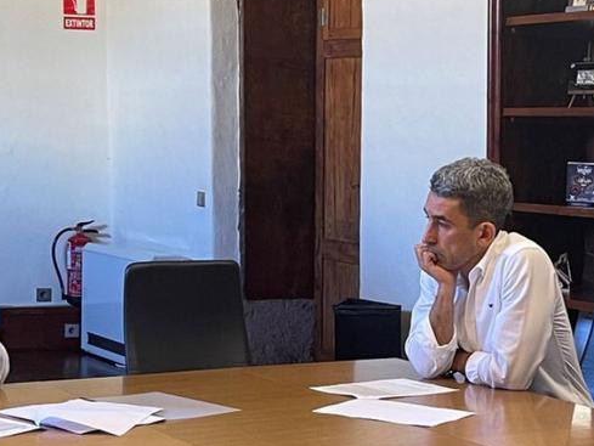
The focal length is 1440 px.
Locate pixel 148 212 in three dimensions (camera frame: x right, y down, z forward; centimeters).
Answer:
(-88, -6, 858)

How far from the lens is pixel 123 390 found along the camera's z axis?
354cm

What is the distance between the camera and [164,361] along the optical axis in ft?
14.1

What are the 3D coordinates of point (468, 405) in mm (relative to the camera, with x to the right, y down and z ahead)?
(402, 428, 3360)

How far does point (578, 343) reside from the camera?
4789mm

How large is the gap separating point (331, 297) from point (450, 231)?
4.18 m

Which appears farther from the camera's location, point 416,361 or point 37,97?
point 37,97

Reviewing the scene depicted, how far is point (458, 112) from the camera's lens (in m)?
6.19

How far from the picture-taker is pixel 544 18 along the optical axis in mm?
5651

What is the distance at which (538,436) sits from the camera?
2.99 metres

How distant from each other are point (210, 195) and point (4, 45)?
5.62ft

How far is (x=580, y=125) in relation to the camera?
5996 mm

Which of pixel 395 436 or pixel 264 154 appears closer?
pixel 395 436

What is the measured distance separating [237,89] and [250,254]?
0.91 m

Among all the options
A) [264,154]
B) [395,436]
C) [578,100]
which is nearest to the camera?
[395,436]

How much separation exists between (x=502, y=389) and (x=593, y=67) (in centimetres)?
246

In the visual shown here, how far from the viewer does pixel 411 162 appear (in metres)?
6.51

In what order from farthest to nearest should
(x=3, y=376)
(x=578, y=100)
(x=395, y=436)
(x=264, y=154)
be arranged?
1. (x=264, y=154)
2. (x=578, y=100)
3. (x=3, y=376)
4. (x=395, y=436)

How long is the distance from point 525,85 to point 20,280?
4.00 m

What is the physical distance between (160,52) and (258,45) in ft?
2.46

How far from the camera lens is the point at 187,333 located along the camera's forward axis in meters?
4.35

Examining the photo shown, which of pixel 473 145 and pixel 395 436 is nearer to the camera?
pixel 395 436

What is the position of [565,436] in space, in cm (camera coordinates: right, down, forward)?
(56, 45, 299)
